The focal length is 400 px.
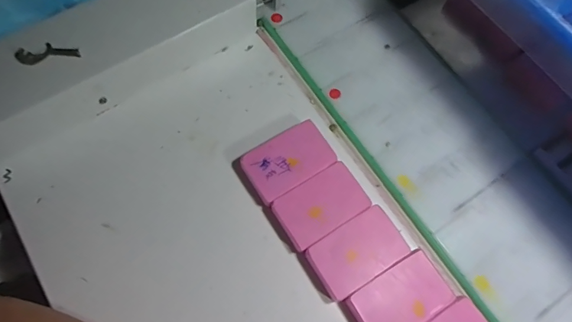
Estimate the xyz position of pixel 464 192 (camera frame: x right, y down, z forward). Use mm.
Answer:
(147, 26, 333)

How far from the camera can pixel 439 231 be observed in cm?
32.0

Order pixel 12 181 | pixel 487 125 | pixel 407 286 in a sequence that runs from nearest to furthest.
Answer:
1. pixel 407 286
2. pixel 12 181
3. pixel 487 125

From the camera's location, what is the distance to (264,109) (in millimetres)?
355

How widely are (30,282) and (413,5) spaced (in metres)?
0.452

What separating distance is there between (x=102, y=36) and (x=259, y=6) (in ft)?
0.447

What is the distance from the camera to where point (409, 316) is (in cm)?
28.4

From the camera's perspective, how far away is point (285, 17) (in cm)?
38.8

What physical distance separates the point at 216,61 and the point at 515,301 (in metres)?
0.316

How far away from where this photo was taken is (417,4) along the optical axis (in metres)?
0.406

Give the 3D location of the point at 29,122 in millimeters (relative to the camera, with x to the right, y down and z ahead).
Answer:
(-195, -29, 306)

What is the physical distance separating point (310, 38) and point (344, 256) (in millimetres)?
203

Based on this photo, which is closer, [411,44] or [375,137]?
[375,137]

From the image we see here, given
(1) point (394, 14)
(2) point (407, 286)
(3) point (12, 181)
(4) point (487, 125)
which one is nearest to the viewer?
(2) point (407, 286)

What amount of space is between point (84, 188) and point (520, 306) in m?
0.350

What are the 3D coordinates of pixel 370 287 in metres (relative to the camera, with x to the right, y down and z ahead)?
(0.061, 0.091, 0.291)

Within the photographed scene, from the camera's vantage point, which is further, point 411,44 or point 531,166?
point 411,44

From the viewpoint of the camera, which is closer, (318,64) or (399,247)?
(399,247)

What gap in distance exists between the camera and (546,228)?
0.325m

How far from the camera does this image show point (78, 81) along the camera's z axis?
0.308 metres

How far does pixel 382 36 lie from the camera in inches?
15.03

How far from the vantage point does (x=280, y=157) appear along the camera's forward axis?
32.1cm
